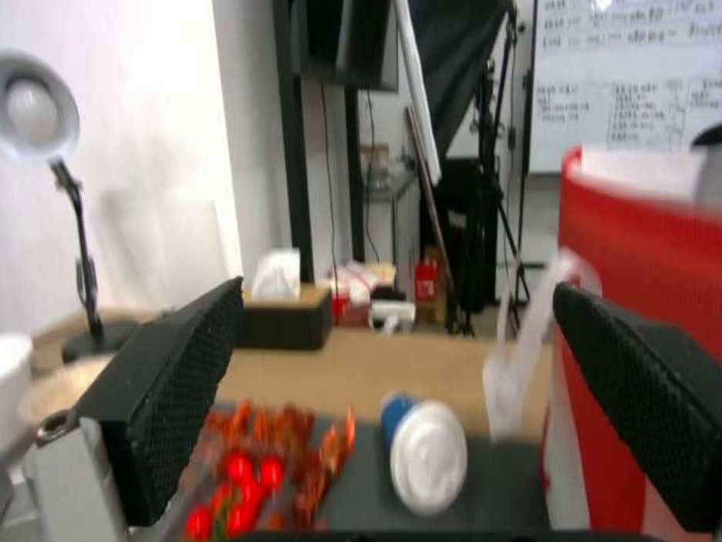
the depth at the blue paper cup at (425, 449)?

40.6 centimetres.

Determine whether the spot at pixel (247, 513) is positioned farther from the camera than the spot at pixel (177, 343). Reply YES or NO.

YES.

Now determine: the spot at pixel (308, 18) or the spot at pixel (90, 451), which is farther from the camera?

The spot at pixel (308, 18).

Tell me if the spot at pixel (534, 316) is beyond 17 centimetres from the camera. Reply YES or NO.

YES.

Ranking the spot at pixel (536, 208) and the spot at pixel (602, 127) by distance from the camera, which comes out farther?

The spot at pixel (536, 208).

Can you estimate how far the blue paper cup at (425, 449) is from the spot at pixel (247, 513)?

19.8 centimetres.

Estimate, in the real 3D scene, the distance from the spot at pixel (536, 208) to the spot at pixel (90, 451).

292.1 centimetres.

